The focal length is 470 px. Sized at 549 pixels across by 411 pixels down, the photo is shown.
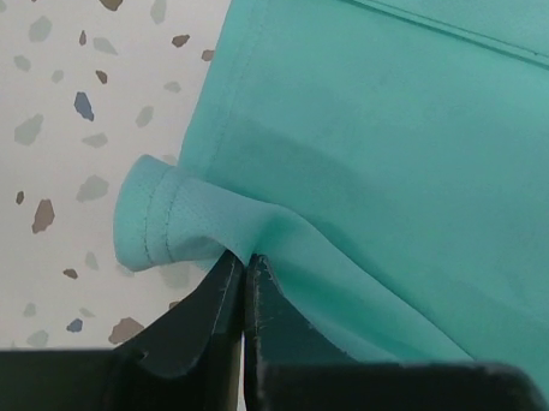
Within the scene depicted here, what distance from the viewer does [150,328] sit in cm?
8.9

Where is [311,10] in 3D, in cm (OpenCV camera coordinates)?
(1.5, -7.9, 18.6)

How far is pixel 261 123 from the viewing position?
0.655 ft

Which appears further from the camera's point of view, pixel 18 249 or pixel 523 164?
pixel 18 249

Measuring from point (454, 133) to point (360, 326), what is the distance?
0.272 ft

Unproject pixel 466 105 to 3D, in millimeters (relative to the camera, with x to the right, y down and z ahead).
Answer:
(72, -38, 173)

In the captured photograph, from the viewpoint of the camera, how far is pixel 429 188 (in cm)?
18.2

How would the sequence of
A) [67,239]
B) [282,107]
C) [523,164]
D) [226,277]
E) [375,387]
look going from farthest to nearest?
[67,239]
[282,107]
[523,164]
[226,277]
[375,387]

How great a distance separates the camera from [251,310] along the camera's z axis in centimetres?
9.8

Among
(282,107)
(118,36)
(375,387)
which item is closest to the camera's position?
(375,387)

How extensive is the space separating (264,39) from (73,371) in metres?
0.18

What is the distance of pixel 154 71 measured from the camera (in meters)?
0.21

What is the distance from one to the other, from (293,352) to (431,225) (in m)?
0.12

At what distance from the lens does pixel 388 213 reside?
0.19 meters

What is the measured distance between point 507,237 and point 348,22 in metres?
0.10

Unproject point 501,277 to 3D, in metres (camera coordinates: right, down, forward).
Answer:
(0.085, 0.027, 0.177)

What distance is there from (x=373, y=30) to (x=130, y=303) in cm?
16.9

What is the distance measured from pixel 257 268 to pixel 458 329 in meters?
0.10

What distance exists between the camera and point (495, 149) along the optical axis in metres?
0.17

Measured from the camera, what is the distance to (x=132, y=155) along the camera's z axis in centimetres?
22.2

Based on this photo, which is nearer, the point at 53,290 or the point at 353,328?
the point at 353,328

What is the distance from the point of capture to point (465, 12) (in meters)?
0.17
